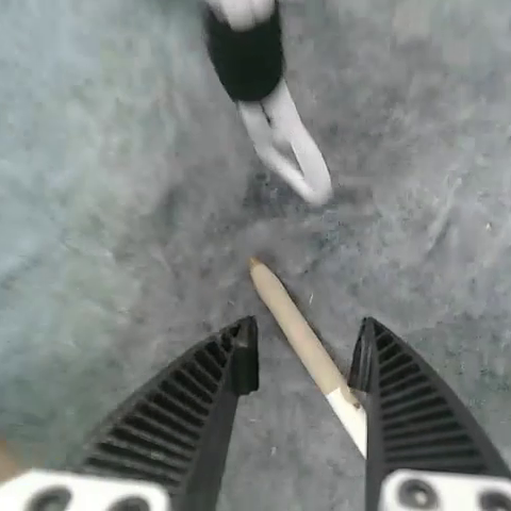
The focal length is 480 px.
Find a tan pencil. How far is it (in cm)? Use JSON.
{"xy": [285, 315], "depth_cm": 20.9}
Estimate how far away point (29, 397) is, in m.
0.219
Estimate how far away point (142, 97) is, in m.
0.234
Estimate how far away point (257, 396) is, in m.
0.210
